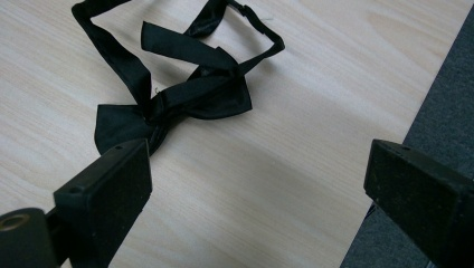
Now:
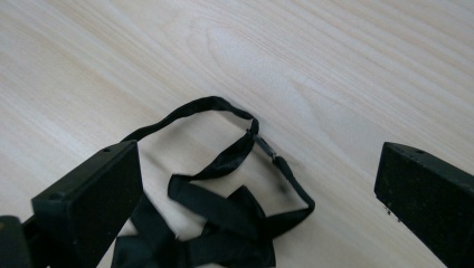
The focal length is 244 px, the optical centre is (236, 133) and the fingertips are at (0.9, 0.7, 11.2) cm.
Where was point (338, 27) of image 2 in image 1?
out of view
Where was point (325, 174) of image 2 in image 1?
[296, 33]
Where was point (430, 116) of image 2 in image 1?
out of view
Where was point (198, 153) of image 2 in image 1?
[172, 26]
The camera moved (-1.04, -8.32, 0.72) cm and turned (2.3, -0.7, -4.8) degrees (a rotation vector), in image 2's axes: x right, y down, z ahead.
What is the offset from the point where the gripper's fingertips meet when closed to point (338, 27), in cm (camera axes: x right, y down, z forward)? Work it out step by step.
In image 1: out of view, so can't triangulate
Estimated depth: about 16.9 cm
Right of the camera: about 7.1 cm
Down from the camera: about -7.5 cm
Offset = (right, down, depth) - fingertips = (7.1, -7.5, 16.9) - (0.9, 0.7, 11.2) = (6.2, -8.2, 5.7) cm
Between the fingers? no
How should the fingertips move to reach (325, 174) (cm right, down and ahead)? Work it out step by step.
In image 1: (296, 33)
Lens distortion: small
With the camera's turn undone = (296, 33) rotated by (-2.3, 0.7, 4.8) degrees = (306, 49)
Parallax in y = 49 - 174 = -125 px
Pixels from centre = 49 - 133 = -84 px
Depth = (focal length * move down - pixels from centre * move ahead) / parallax = (244 * (-8.32) - (-84) * 0.72) / (-125) = (-2030.08 - (-60.48)) / (-125) = -1969.6 / (-125) = 15.8 cm
Right of the camera = (x - centre x) * depth / focal length = (325 - 236) * 15.8 / 244 = 5.8 cm
Down from the camera = (y - centre y) * depth / focal length = (174 - 133) * 15.8 / 244 = 2.7 cm
Offset = (right, down, depth) - fingertips = (5.8, 2.7, 15.8) - (0.9, 0.7, 11.2) = (4.9, 2.0, 4.6) cm
Between the fingers? no
